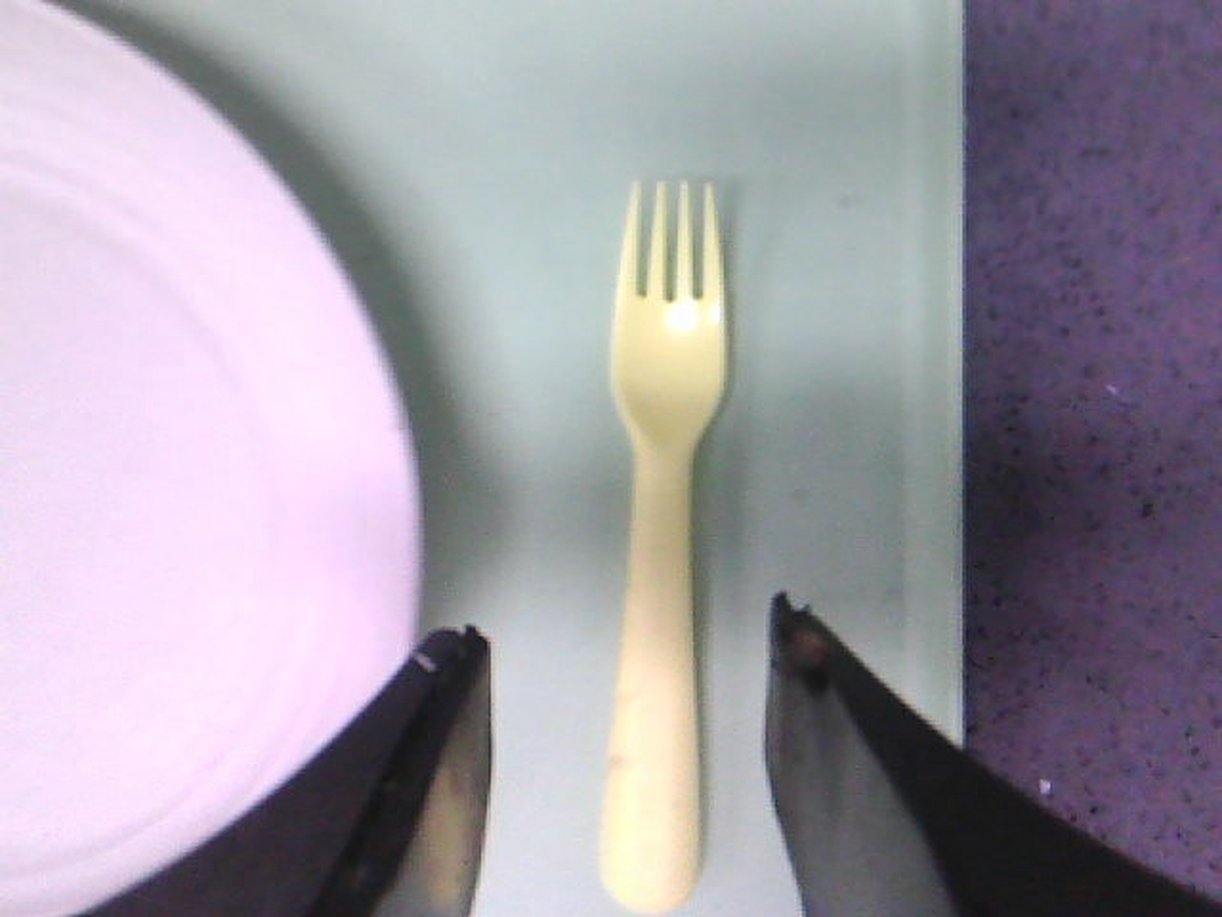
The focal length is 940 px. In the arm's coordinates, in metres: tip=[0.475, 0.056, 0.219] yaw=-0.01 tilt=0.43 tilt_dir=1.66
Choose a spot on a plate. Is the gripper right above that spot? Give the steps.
Plate: at (210, 535)
Where the gripper would land: (644, 607)
Gap right in the picture ≈ -0.095 m
Gap up in the picture ≈ 0.018 m
Picture right, in the arm's axes = (cos(yaw), sin(yaw)) = (cos(-0.01), sin(-0.01)) = (1.000, -0.010)
Picture up, in the arm's axes = (-sin(yaw), cos(yaw)) = (0.010, 1.000)
Move = gap right * picture right + gap up * picture up = -0.095 * (1.000, -0.010) + 0.018 * (0.010, 1.000) = (-0.095, 0.019) m
New position = tip + move = (0.475, 0.056) + (-0.095, 0.019) = (0.380, 0.075) m
Length of the move = sqrt((-0.095)^2 + 0.019^2) = 0.097 m
Lined up (within 0.02 m)? 0.097 >= 0.02, so no
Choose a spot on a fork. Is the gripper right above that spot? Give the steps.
Fork: at (669, 335)
Where the gripper would land: (644, 607)
Gap right in the picture ≈ 0.007 m
Gap up in the picture ≈ 0.060 m
Picture right, in the arm's axes = (cos(yaw), sin(yaw)) = (cos(-0.01), sin(-0.01)) = (1.000, -0.010)
Picture up, in the arm's axes = (-sin(yaw), cos(yaw)) = (0.010, 1.000)
Move = gap right * picture right + gap up * picture up = 0.007 * (1.000, -0.010) + 0.060 * (0.010, 1.000) = (0.008, 0.060) m
New position = tip + move = (0.475, 0.056) + (0.008, 0.060) = (0.483, 0.116) m
Length of the move = sqrt(0.008^2 + 0.060^2) = 0.061 m
Lined up (within 0.02 m)? 0.061 >= 0.02, so no
